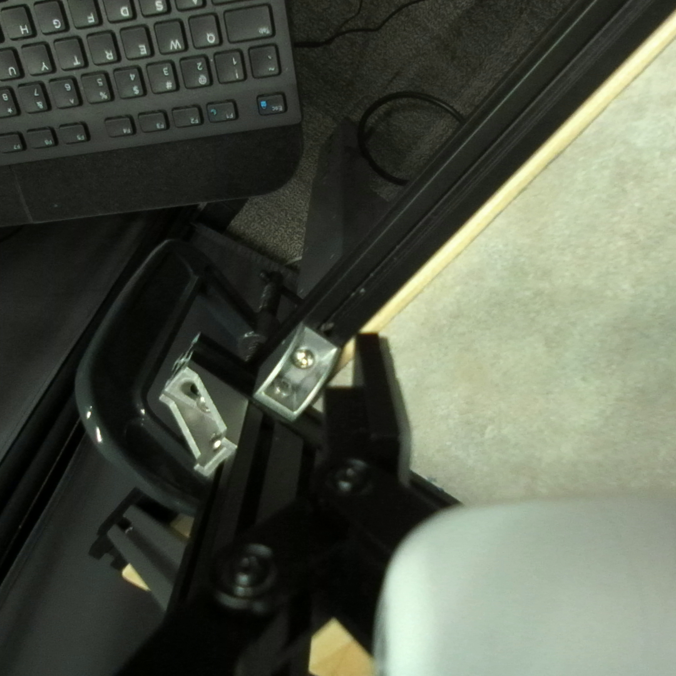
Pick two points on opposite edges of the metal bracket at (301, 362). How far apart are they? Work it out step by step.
Actual size ≈ 3.5 cm
Edges: (269, 409), (321, 335)
Size in pixels = √((321 − 269)² + (409 − 335)²) = 90 px
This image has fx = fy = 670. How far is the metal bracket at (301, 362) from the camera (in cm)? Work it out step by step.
Distance = focal length × actual size / size in pixels = 670 × 3.5 / 90 = 26.1 cm
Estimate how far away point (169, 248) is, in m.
0.377
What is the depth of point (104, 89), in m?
0.372
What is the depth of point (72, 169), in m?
0.412
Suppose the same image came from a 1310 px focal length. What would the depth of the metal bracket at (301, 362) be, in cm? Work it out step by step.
Distance = focal length × actual size / size in pixels = 1310 × 3.5 / 90 = 50.9 cm
